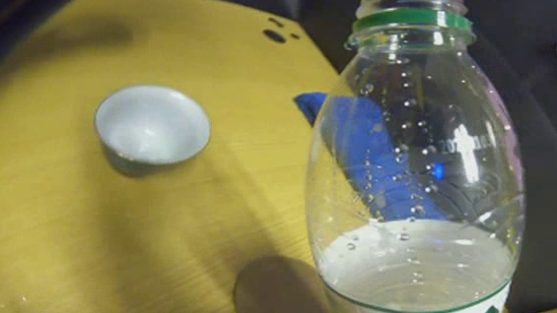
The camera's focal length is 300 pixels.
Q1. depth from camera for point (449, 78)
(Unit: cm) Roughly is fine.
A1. 7

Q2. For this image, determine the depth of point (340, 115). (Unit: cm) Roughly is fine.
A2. 8

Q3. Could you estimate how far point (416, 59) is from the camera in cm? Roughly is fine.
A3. 7

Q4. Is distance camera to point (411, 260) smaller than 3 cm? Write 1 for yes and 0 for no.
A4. 0

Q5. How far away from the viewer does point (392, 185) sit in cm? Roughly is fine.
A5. 7

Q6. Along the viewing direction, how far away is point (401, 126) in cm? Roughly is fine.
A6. 7

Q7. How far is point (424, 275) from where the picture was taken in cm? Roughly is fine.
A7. 6

